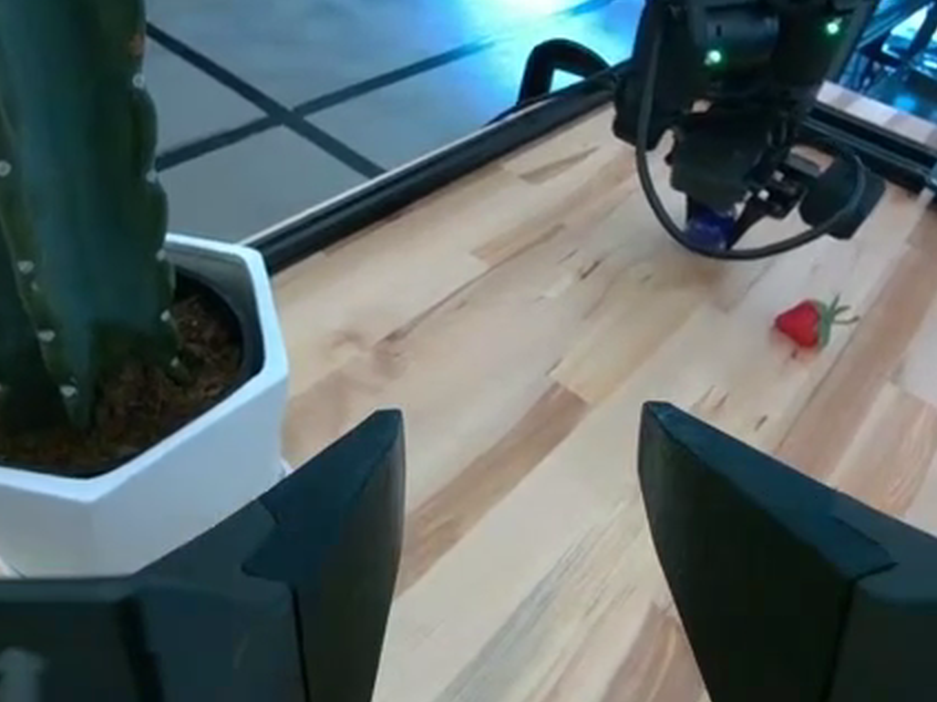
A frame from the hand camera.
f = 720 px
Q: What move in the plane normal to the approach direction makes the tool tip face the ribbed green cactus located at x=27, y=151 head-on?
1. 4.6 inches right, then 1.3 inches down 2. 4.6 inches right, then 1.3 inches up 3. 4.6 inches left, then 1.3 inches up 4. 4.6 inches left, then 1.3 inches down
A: 3. 4.6 inches left, then 1.3 inches up
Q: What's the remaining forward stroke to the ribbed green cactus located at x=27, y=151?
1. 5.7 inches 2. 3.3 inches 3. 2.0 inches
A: 2. 3.3 inches
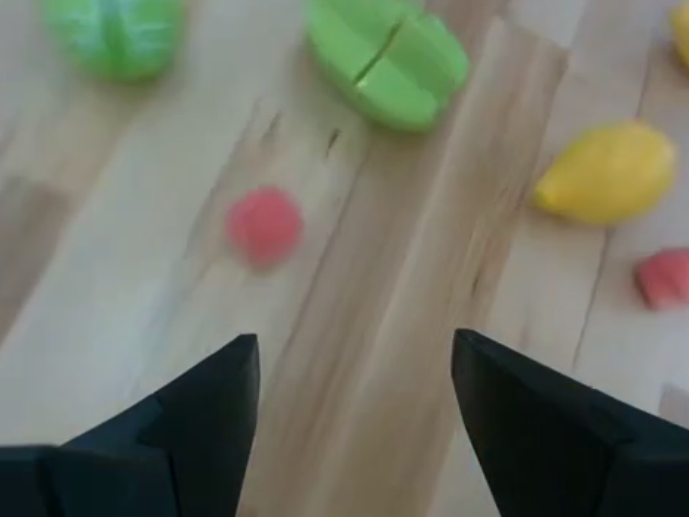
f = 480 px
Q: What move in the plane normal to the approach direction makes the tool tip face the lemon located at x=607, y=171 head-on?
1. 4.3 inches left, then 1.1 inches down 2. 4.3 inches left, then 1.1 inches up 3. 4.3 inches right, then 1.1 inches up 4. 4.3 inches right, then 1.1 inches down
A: 3. 4.3 inches right, then 1.1 inches up
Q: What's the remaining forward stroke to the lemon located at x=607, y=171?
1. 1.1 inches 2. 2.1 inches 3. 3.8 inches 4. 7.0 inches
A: 3. 3.8 inches
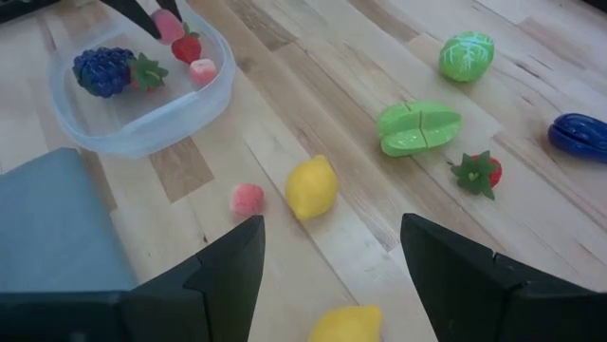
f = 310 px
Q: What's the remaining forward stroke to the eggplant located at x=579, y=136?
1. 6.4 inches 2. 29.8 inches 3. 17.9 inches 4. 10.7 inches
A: 1. 6.4 inches
